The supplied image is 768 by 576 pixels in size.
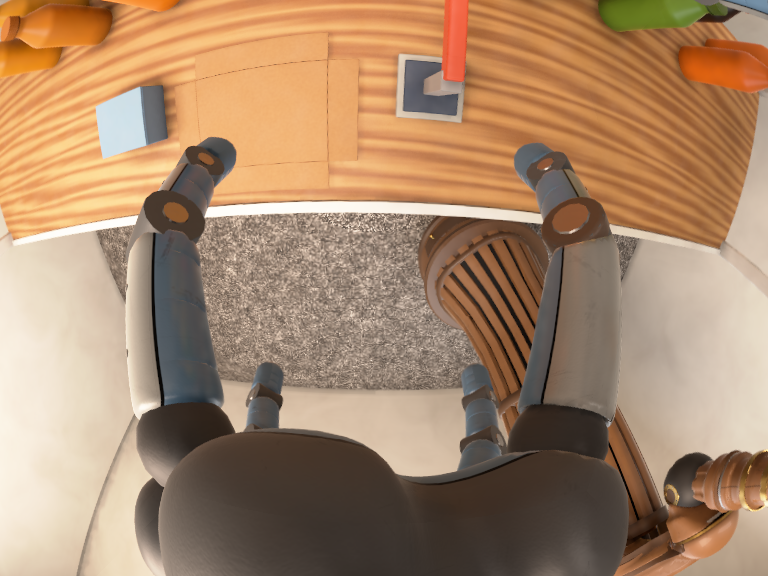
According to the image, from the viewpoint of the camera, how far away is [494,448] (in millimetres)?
138

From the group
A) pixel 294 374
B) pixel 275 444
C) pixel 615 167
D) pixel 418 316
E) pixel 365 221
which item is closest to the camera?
pixel 275 444

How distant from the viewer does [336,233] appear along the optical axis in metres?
1.427

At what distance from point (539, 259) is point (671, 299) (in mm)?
1006

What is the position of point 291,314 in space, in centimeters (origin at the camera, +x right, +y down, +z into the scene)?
(-54.6, 15.6, 171.1)

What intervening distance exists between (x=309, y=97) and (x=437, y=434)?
1.987 meters

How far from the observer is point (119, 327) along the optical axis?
157.6cm

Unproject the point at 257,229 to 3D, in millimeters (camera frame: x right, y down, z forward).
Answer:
(-635, -294, 1397)

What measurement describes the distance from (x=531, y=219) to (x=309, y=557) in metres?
0.555

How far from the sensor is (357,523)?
0.079 feet

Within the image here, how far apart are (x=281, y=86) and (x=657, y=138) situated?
2.316 feet

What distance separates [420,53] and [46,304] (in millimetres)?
2078

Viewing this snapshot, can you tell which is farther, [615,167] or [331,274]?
[331,274]

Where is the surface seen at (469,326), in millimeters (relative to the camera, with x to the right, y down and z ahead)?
(340, 153, 1154)

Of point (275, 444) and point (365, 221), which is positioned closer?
point (275, 444)

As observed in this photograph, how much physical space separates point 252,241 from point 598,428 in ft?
5.209

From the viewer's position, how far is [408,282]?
1598 mm

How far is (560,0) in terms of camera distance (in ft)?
0.849

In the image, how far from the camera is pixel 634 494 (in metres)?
0.410

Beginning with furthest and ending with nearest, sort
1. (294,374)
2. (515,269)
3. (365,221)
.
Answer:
(294,374), (365,221), (515,269)

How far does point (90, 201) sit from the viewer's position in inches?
16.55

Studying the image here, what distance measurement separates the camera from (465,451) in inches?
5.65

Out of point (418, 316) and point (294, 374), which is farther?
point (294, 374)
